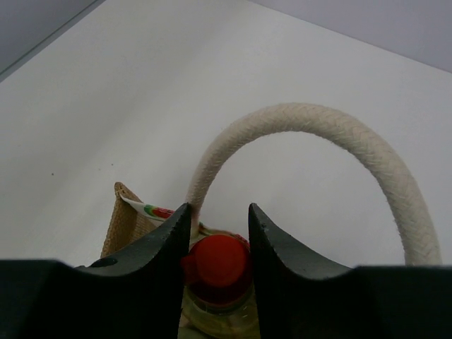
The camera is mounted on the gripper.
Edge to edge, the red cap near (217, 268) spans one inch.
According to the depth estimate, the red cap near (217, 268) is four inches from the camera.
